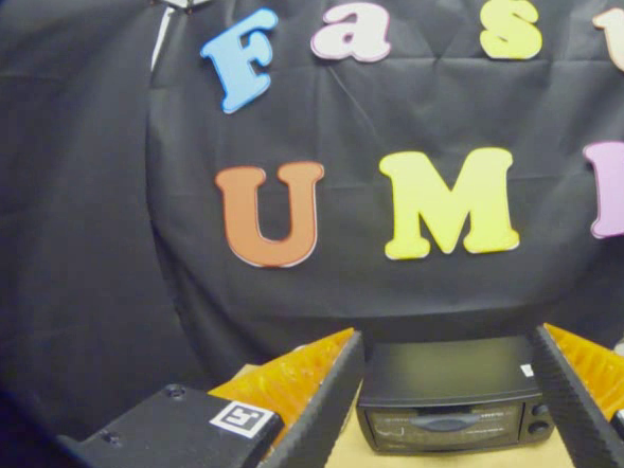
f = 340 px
estimated depth of pixel (174,254)	104.5 cm
estimated depth of pixel (591,148)	68.2 cm
Distance (pixel (467,166), pixel (174,254))	94.4 cm
deeper of pixel (531,447) and pixel (368,29)	pixel (368,29)
